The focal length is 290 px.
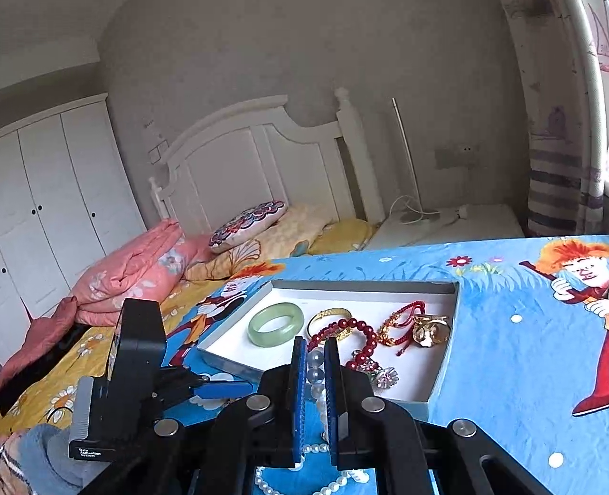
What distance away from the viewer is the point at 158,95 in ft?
5.125

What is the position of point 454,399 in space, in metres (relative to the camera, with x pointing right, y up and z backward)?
(0.126, -0.125, -0.198)

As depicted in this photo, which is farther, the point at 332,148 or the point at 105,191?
the point at 105,191

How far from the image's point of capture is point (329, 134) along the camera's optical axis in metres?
1.151

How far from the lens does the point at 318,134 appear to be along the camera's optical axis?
1.174m

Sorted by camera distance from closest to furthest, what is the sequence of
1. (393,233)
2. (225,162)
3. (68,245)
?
(393,233) < (225,162) < (68,245)

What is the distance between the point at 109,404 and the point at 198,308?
1.381 feet

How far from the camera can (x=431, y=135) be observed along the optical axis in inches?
38.98

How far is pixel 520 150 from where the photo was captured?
829 mm

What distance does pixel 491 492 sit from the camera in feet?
0.115

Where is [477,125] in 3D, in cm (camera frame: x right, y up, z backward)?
(63.0, 46.9, -88.3)

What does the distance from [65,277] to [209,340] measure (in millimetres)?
2080

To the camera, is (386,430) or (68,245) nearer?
(386,430)

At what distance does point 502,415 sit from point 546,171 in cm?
74.2

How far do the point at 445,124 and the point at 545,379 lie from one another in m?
1.022

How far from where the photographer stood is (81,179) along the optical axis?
1753mm

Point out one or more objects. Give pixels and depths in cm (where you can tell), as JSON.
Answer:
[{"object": "blue cartoon cloth", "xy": [526, 341], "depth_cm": 21.6}, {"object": "wardrobe", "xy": [28, 208]}]

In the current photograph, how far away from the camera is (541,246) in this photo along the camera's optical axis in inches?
13.63
